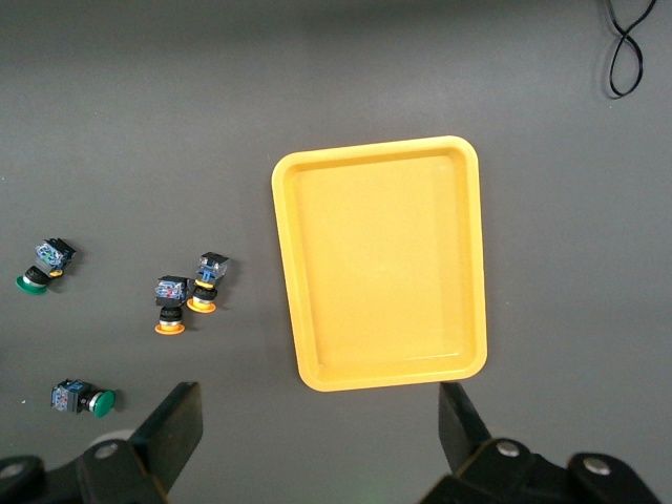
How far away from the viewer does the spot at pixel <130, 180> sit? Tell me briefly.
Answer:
Around 56.2 centimetres.
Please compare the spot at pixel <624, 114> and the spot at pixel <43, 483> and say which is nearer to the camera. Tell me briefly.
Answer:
The spot at pixel <43, 483> sits closer.
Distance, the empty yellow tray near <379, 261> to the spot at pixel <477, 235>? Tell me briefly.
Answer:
The distance is about 13.6 centimetres.
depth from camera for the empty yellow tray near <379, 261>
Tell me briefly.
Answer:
Approximately 57.2 centimetres.
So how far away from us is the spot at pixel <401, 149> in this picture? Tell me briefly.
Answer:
I'd say 52.2 centimetres.
